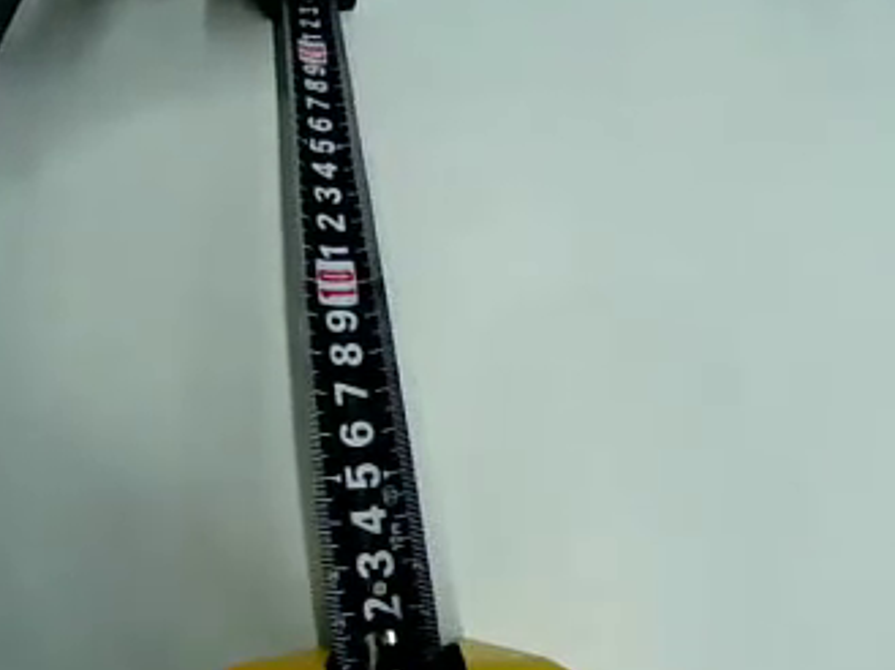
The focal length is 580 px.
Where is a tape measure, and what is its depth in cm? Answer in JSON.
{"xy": [374, 573], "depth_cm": 11.9}
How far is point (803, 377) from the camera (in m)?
0.142
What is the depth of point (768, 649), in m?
0.116
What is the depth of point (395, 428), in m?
0.133
